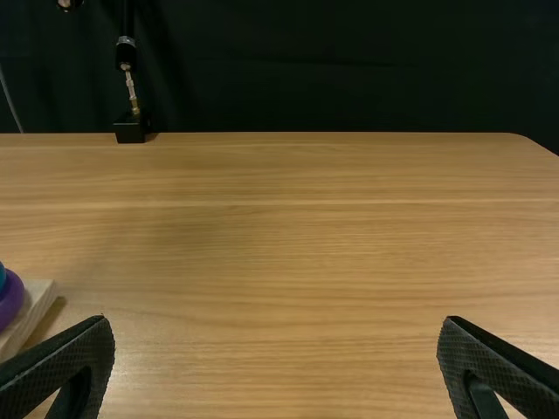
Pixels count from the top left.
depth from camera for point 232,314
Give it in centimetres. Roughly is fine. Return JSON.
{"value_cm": 28}

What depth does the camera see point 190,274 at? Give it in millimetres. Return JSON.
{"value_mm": 318}

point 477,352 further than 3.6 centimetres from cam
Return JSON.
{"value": true}

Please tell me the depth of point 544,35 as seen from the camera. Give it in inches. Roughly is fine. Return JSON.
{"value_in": 24}

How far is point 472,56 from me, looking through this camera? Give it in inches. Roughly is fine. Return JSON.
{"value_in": 25}

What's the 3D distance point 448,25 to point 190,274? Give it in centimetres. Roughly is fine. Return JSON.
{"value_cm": 63}

